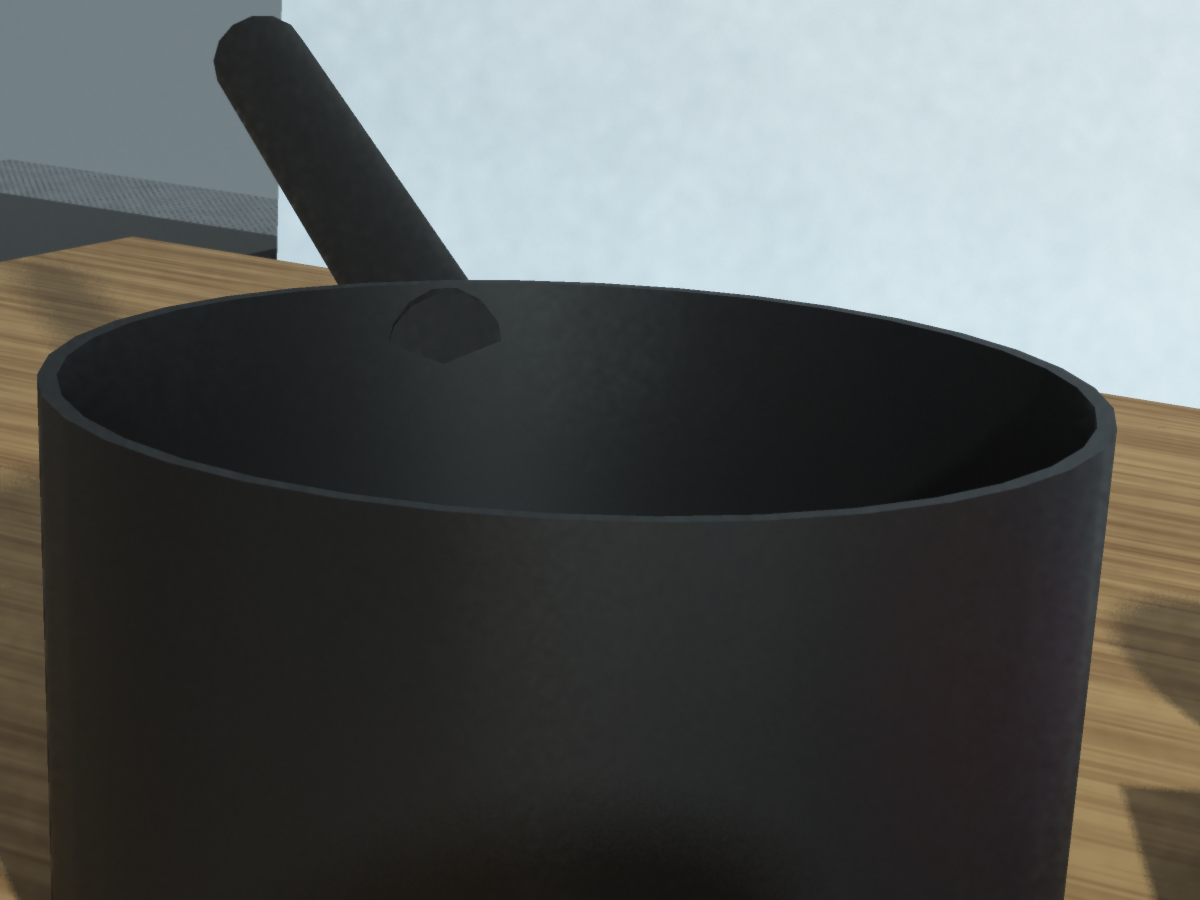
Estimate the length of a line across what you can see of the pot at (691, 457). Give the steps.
Real size ≈ 16.2 cm
Edges: (39, 457), (1113, 457)
Apparent size = 1113 - 39 = 1074 px
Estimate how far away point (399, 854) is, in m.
0.43
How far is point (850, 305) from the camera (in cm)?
110.6
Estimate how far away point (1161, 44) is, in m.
1.03
